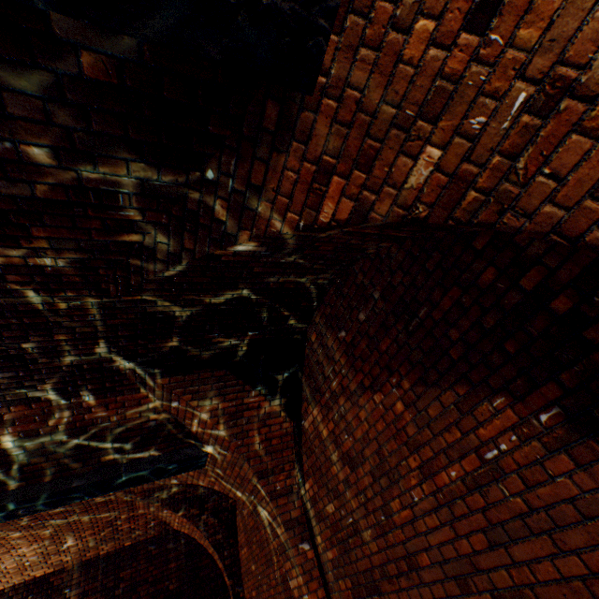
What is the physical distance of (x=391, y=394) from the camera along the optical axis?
2.53m

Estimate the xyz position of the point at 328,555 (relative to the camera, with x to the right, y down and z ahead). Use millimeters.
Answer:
(334, 2998, 3508)

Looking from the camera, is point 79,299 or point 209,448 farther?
point 209,448

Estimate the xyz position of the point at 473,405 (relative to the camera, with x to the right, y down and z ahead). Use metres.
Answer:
(1.10, 0.67, 1.90)

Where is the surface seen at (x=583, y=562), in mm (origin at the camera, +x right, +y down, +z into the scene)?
(1360, 1261, 1434)

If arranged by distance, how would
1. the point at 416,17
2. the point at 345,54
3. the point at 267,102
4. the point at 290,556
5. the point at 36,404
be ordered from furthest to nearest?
the point at 290,556 > the point at 36,404 > the point at 267,102 > the point at 345,54 > the point at 416,17

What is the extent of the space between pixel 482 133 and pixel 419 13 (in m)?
0.54

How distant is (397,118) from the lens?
4.62 feet

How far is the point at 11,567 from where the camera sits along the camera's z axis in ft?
18.7

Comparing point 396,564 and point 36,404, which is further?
point 36,404

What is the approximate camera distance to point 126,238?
2.08 metres

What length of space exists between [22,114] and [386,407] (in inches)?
116

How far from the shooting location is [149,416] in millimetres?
3645

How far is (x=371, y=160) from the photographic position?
1.54 meters

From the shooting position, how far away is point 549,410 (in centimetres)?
154

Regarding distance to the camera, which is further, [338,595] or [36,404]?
[338,595]

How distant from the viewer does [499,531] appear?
1.78m

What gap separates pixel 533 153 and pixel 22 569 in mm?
9819

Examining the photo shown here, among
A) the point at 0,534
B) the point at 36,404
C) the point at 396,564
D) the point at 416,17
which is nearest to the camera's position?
the point at 416,17

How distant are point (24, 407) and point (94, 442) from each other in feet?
2.94

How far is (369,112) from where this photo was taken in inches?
56.9

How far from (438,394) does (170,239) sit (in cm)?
220

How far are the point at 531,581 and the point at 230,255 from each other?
2673 mm
